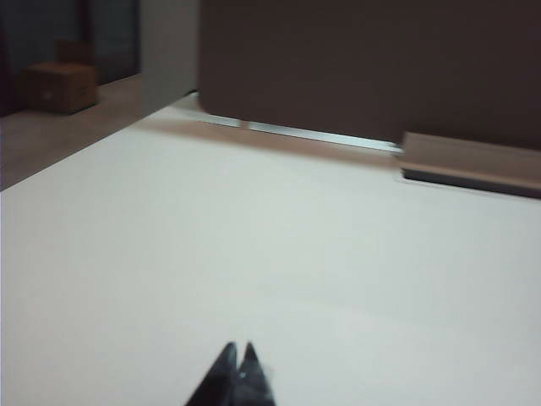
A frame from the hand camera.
(1) Estimate how far from the lens the point at (108, 258) is. Use cm.
Solution: 38.4cm
(2) Estimate how far from the lens the point at (234, 221) is. Use cm.
Solution: 47.0cm
(3) Estimate how far from the lens the point at (30, 101) is. Use cm.
Solution: 260.4cm
(4) Estimate how far from the lens the point at (394, 282) is. Use cm.
Solution: 39.2cm
(5) Estimate how far from the lens the point at (361, 296) is. Use cm.
Solution: 36.7cm
(6) Estimate how far from the lens the point at (463, 198) is. Use cm.
Solution: 59.5cm
(7) Length of the straight line joining the point at (463, 198) and the point at (358, 269) in cm?
Solution: 28.8cm
